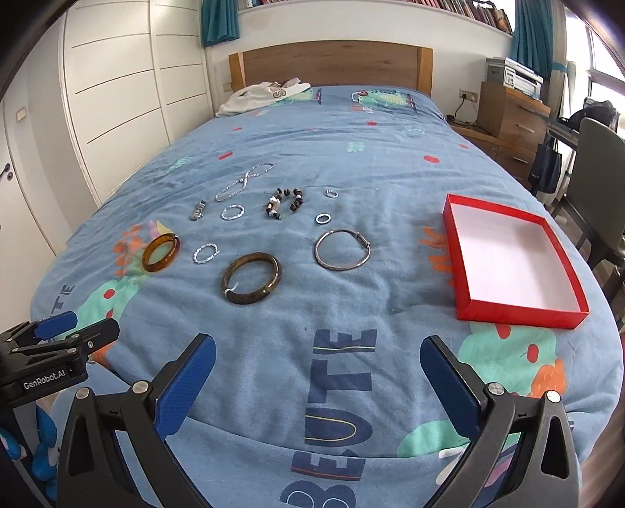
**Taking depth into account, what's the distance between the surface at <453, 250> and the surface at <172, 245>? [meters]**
The actual distance between the surface at <453, 250> and the surface at <172, 245> is close to 0.420 meters.

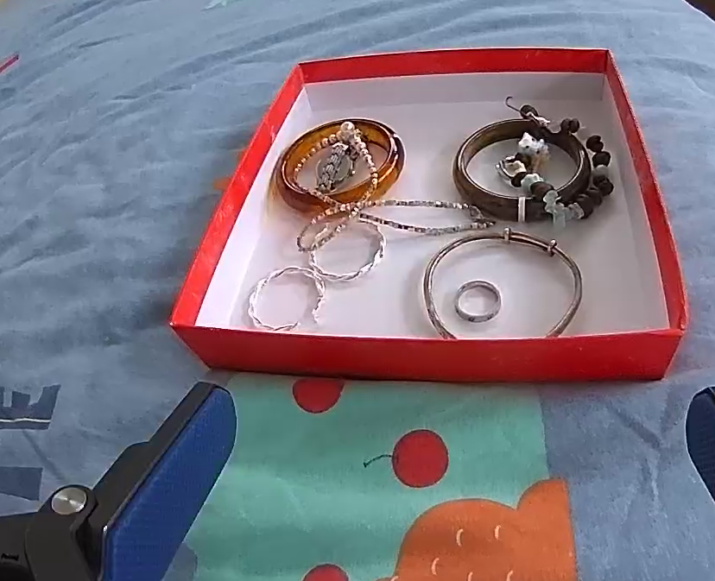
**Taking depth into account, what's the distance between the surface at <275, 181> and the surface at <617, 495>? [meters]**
The actual distance between the surface at <275, 181> and the surface at <617, 495> is close to 0.236 meters.

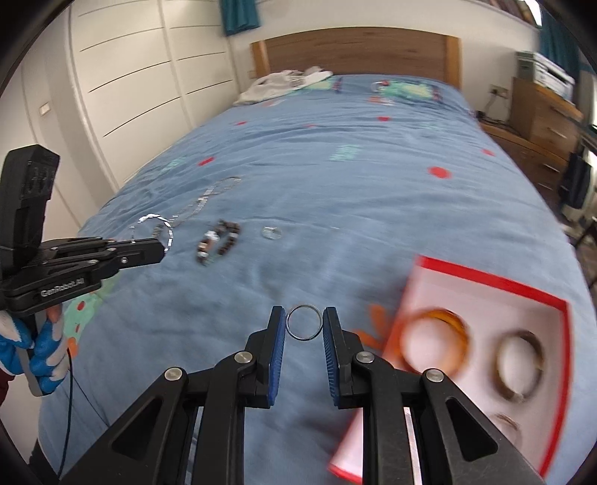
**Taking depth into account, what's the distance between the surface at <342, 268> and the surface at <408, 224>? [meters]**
The actual distance between the surface at <342, 268> and the surface at <408, 224> is close to 0.114 meters.

